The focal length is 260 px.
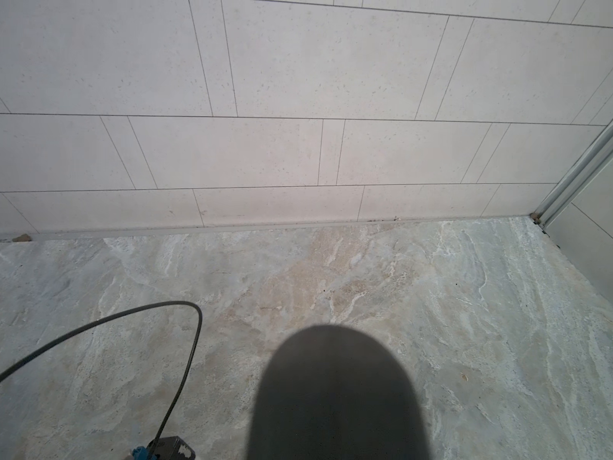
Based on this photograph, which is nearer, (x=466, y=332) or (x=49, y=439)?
(x=49, y=439)

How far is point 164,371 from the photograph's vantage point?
34.6 centimetres

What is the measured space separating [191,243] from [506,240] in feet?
2.129

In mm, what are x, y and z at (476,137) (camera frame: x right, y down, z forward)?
(320, -160, 478)

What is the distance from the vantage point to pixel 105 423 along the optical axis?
12.06 inches

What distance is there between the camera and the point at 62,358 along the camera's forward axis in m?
0.353

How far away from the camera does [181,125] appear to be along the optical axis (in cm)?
42.2

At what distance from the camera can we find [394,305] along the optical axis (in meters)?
0.422

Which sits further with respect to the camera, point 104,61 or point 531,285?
point 531,285

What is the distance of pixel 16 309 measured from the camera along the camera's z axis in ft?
1.312

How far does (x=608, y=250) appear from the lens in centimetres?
49.1

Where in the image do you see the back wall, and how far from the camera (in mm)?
(320, 119), 434 mm

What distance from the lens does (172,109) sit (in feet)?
1.334

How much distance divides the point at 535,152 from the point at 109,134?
772mm

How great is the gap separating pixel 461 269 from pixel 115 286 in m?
0.609

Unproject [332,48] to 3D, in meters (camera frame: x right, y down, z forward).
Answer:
(0.038, -0.235, 0.371)

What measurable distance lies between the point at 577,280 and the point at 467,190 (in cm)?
25.6
